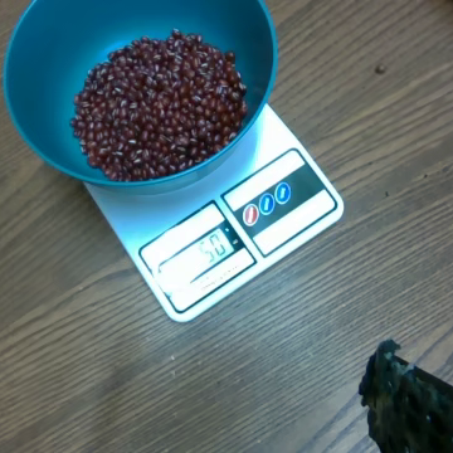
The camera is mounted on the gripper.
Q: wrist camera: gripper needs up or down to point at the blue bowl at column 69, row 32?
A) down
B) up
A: B)
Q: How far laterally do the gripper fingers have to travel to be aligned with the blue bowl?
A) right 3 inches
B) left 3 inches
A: B)
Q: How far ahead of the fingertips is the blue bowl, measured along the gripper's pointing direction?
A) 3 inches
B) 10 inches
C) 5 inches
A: B)
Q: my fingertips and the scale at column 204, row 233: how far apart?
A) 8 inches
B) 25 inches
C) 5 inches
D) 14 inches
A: A)
